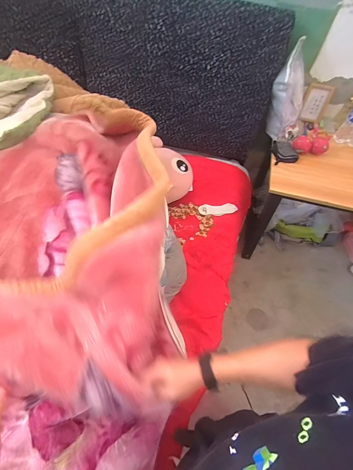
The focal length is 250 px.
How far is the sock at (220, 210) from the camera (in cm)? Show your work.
Opposite edges: (198, 211), (237, 209)
Physical size ≈ 19.8 cm
Size in the image = √((237 − 198)² + (211 − 209)²) = 39 px
Distance = focal length × physical size ÷ size in the image = 250 × 19.8 ÷ 39 = 126.9 cm
